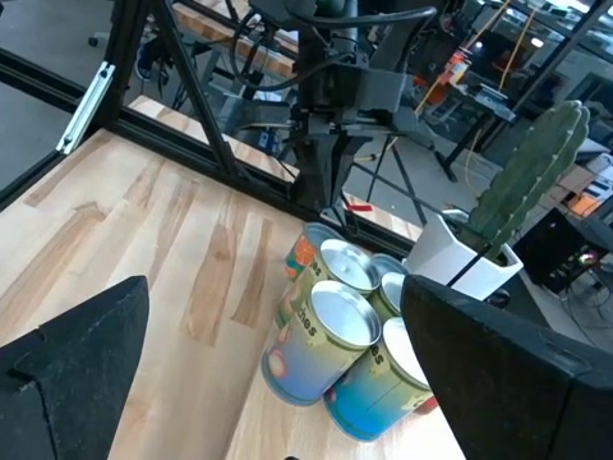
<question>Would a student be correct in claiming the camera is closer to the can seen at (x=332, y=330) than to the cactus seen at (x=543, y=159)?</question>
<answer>Yes</answer>
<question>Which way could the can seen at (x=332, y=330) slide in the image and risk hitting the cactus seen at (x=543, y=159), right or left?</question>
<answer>Right</answer>
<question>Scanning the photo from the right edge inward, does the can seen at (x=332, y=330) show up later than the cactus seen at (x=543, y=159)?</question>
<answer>Yes</answer>
